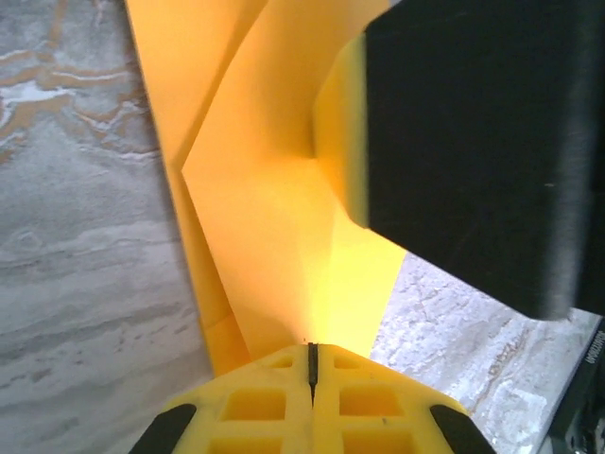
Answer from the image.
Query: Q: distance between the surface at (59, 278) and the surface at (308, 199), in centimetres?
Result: roughly 5.8 centimetres
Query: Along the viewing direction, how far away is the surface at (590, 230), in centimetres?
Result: roughly 5.6 centimetres
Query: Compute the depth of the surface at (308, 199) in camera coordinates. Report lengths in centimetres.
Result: roughly 9.8 centimetres
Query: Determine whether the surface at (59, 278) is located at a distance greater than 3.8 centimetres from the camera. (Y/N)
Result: Y
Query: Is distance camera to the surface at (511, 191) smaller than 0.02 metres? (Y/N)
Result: N
